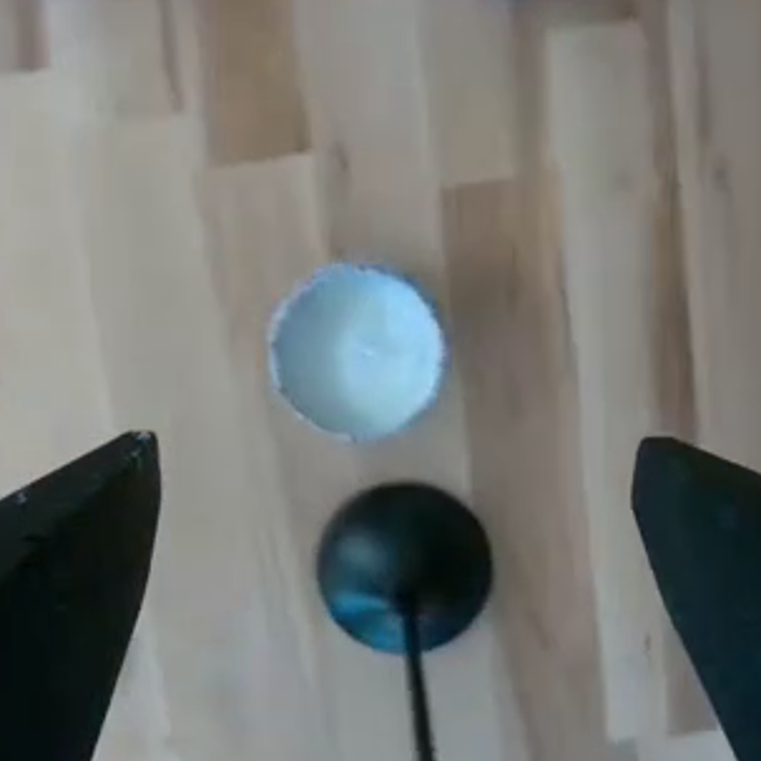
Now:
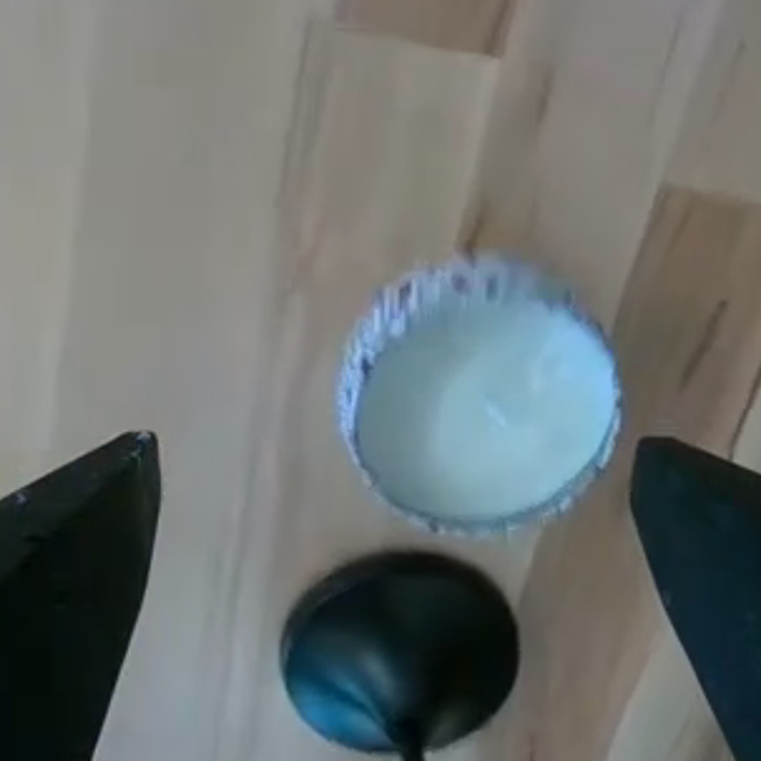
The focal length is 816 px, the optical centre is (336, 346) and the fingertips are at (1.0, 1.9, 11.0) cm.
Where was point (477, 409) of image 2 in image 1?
[361, 354]
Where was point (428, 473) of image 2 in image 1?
[347, 405]
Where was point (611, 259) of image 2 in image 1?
[429, 243]
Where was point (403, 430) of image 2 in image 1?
[319, 381]
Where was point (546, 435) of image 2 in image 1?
[412, 358]
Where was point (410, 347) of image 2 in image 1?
[297, 323]
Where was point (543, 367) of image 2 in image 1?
[393, 315]
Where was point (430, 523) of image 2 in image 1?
[355, 436]
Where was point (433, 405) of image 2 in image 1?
[334, 360]
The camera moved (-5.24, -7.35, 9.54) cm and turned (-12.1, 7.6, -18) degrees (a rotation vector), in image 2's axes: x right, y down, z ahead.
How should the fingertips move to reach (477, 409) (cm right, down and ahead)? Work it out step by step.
In image 1: (361, 354)
Lens distortion: small
Corrected for the turn = (361, 354) rotated by (12.1, -7.6, 18) degrees = (277, 172)
Disparity in y = 172 - 409 = -237 px
Pixels from centre = 172 - 346 = -174 px
Depth = (focal length · move down - pixels from centre · move ahead) / disparity = (816 · (-7.35) - (-174) · 9.54) / (-237) = (-5997.6 - (-1659.96)) / (-237) = -4337.64 / (-237) = 18.3 cm
Right of the camera = (x - centre x) · depth / focal length = (477 - 336) · 18.3 / 816 = 3.2 cm
Down from the camera = (y - centre y) · depth / focal length = (409 - 346) · 18.3 / 816 = 1.4 cm
Offset = (right, down, depth) - fingertips = (3.2, 1.4, 18.3) - (1.0, 1.9, 11.0) = (2.2, -0.5, 7.3) cm
If I closed now, would that point be between the fingertips? no
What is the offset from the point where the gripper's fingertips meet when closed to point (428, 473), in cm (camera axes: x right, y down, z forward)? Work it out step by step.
In image 1: (347, 405)
Lens distortion: small
Corrected for the turn = (347, 405) rotated by (12.1, -7.6, 18) degrees = (248, 218)
Disparity in y = 218 - 473 = -255 px
Pixels from centre = 218 - 346 = -128 px
Depth = (focal length · move down - pixels from centre · move ahead) / disparity = (816 · (-7.35) - (-128) · 9.54) / (-255) = (-5997.6 - (-1221.12)) / (-255) = -4776.48 / (-255) = 18.7 cm
Right of the camera = (x - centre x) · depth / focal length = (428 - 336) · 18.7 / 816 = 2.1 cm
Down from the camera = (y - centre y) · depth / focal length = (473 - 346) · 18.7 / 816 = 2.9 cm
Offset = (right, down, depth) - fingertips = (2.1, 2.9, 18.7) - (1.0, 1.9, 11.0) = (1.1, 1.0, 7.7) cm
If I closed now, would that point be between the fingertips? no
